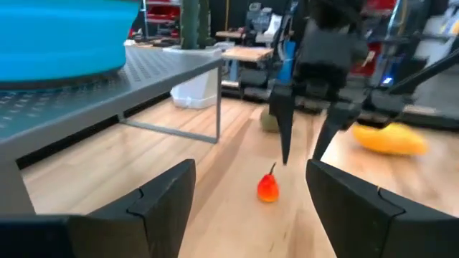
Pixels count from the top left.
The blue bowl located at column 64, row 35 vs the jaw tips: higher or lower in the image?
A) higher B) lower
A

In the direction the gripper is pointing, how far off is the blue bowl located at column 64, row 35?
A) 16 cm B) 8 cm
B

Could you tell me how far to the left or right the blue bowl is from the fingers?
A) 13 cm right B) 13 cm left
B

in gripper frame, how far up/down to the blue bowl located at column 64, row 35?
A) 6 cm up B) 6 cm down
A

